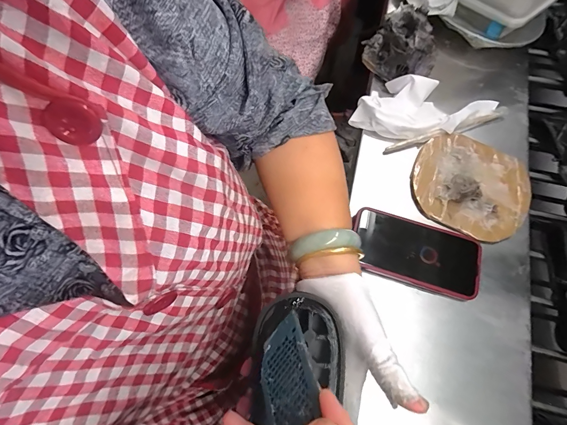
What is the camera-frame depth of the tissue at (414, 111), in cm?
44.3
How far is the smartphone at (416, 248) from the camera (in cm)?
38.1
